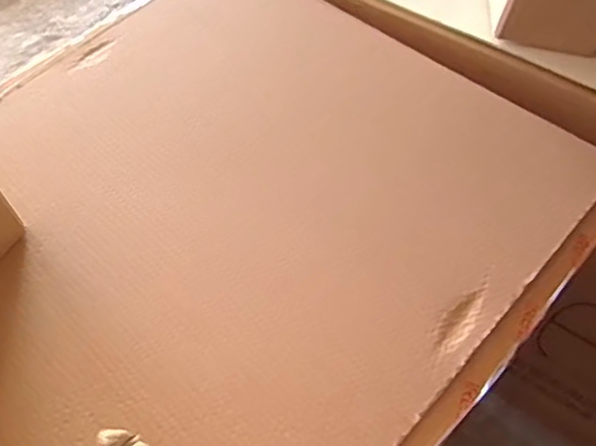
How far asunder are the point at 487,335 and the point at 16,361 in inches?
18.62

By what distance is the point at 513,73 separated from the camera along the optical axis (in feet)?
2.66

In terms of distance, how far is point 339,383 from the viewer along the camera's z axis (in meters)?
0.56

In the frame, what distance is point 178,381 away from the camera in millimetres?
552

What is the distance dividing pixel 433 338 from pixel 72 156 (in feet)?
1.58

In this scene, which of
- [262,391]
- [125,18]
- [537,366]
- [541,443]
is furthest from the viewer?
[541,443]

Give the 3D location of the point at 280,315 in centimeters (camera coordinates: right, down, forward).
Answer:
(-2.1, 9.7, 59.8)

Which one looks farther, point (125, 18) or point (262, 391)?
point (125, 18)

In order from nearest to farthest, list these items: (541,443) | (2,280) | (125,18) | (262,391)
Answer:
1. (262,391)
2. (2,280)
3. (125,18)
4. (541,443)

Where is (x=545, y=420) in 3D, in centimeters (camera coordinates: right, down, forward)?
(53.4, 43.4, 129.3)

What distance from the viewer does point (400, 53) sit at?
79.6cm

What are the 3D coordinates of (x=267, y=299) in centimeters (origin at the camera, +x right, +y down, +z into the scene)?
(-3.5, 8.2, 60.6)

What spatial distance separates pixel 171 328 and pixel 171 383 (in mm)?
56

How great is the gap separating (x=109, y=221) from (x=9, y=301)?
139 mm

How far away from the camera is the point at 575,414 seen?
123.3cm

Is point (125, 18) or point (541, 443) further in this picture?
point (541, 443)

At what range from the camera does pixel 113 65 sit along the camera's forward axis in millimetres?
781

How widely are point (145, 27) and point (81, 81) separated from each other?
124 mm

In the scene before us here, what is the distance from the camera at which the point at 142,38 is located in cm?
80.3

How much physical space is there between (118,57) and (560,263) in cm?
61.2

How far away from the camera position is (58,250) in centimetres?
63.4

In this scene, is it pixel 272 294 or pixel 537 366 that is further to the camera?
pixel 537 366

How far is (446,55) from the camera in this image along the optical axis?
0.85 metres
